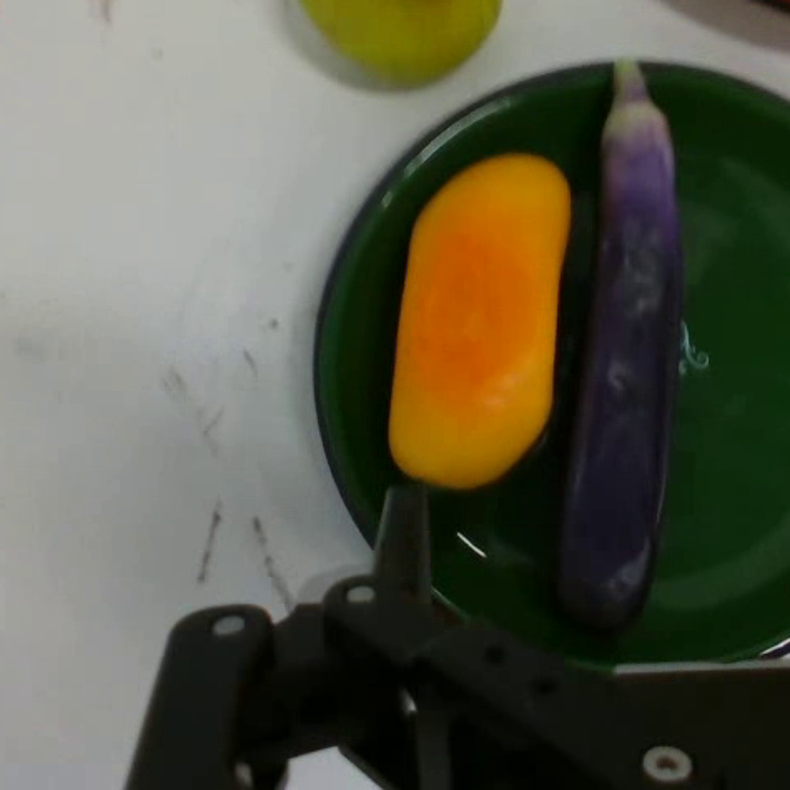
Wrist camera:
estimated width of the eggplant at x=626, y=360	0.03 m
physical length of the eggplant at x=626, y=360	0.18 m
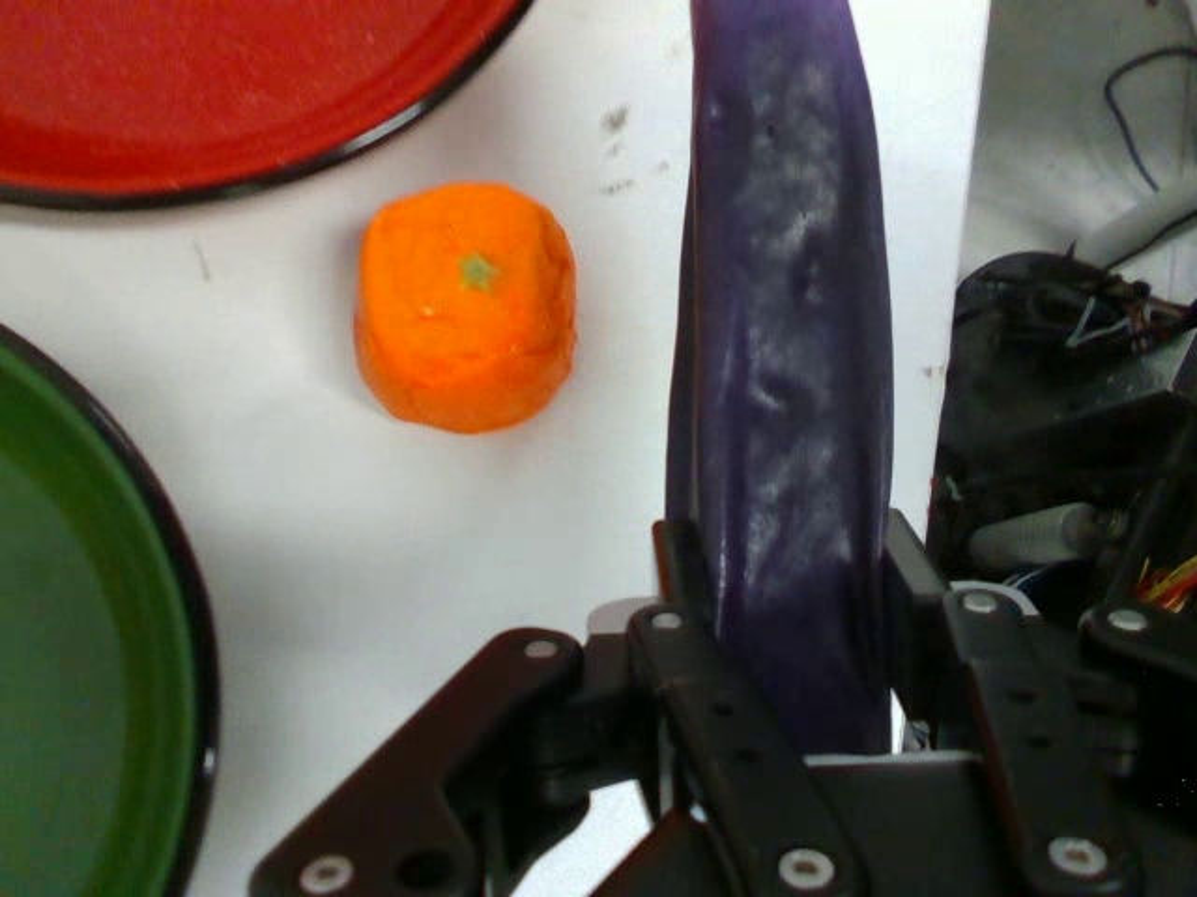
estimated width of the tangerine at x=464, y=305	0.05 m
